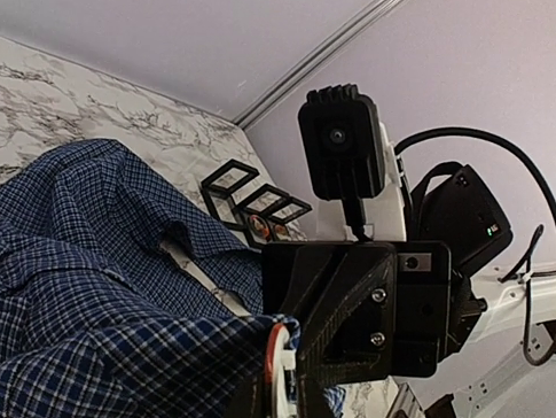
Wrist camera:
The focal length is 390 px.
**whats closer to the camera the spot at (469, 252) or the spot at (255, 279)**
The spot at (469, 252).

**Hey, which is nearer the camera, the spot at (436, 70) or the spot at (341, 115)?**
The spot at (341, 115).

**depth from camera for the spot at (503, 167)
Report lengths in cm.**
Approx. 68 cm.

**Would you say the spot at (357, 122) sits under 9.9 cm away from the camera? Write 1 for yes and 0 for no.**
0

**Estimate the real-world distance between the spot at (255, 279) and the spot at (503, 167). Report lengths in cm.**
Approx. 53 cm.

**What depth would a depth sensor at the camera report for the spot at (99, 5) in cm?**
Approx. 48 cm.

